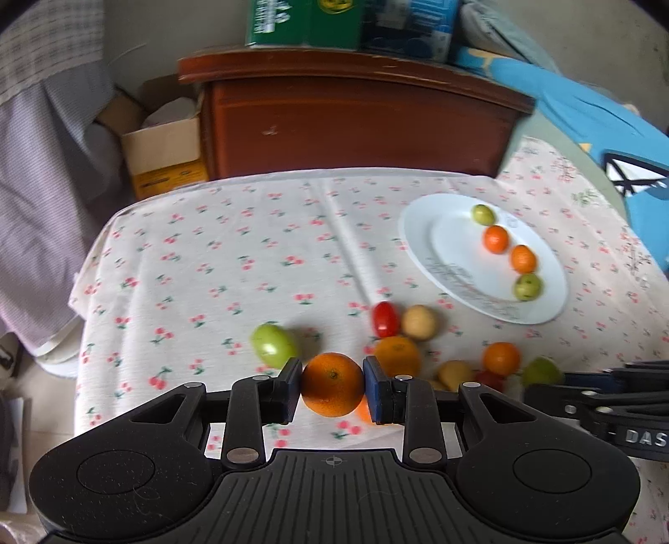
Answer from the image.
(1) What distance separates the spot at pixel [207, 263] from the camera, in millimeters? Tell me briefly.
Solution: The camera is separated from the spot at pixel [207, 263] by 265 millimeters.
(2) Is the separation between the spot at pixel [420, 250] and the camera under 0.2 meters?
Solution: No
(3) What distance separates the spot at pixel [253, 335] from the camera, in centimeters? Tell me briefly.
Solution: The spot at pixel [253, 335] has a depth from the camera of 20.1 centimeters.
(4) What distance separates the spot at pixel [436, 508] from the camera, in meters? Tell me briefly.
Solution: Relative to the camera, the spot at pixel [436, 508] sits at a depth of 0.044 meters.
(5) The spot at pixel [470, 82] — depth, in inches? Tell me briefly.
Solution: Relative to the camera, the spot at pixel [470, 82] sits at a depth of 12.2 inches.
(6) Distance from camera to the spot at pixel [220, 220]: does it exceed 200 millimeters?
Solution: Yes
